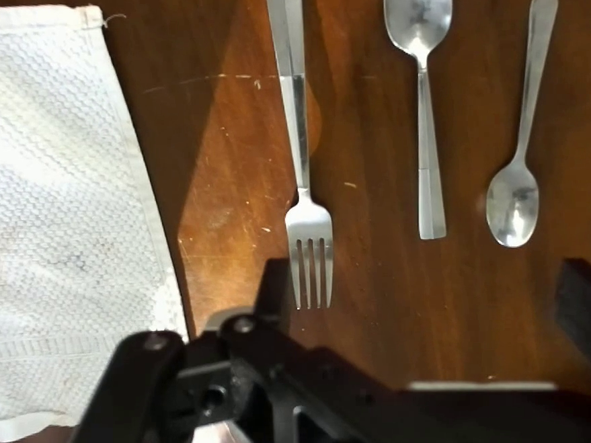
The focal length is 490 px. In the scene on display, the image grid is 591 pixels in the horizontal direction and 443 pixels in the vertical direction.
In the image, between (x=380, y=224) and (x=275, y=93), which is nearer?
(x=275, y=93)

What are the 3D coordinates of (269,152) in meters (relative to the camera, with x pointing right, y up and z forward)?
(-0.014, 0.039, 0.285)

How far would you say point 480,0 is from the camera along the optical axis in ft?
0.81

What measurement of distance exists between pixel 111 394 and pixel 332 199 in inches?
8.23

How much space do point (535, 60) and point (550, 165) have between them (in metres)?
0.06

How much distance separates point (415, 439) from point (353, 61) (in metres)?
0.23

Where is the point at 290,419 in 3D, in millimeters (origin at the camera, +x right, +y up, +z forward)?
(-1, -38, 95)

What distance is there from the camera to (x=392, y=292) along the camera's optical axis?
12.18 inches

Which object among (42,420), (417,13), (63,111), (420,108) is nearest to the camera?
(417,13)

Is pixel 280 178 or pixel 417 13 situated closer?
pixel 417 13

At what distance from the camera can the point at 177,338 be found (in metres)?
0.11

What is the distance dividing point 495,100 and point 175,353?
22.6 centimetres

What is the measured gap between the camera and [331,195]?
0.29 m

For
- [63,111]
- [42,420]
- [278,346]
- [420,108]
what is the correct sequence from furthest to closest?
[42,420] → [63,111] → [420,108] → [278,346]

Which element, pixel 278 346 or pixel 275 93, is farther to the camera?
pixel 275 93

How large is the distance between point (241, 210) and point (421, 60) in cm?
13.3

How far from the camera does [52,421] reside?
0.37 m

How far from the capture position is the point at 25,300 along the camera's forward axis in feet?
1.08

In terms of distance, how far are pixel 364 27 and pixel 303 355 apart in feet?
0.68

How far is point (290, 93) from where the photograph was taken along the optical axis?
0.880 feet

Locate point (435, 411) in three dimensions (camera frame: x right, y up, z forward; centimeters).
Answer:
(2.5, -3.3, 8.5)

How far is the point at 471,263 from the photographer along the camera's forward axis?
0.30 meters

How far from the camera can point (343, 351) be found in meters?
0.33
